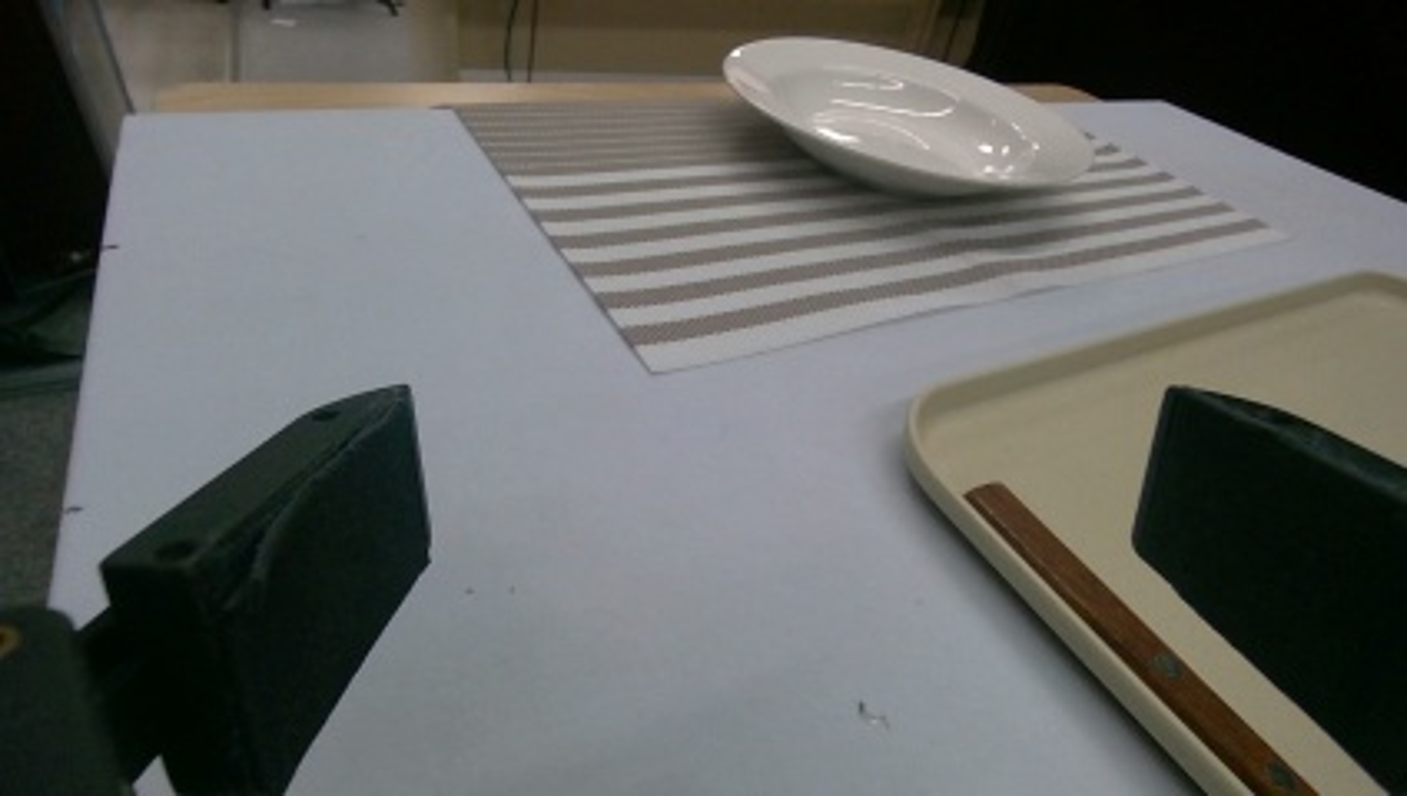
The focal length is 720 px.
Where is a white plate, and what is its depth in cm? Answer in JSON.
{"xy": [897, 117], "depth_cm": 46.3}
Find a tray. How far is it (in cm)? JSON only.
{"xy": [1036, 426], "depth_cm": 25.0}
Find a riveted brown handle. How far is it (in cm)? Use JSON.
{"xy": [1169, 678], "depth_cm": 16.5}
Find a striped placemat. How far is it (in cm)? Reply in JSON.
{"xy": [741, 257], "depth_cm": 31.3}
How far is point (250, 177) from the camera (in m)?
0.297
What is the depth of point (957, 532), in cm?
20.8
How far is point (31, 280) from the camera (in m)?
1.175
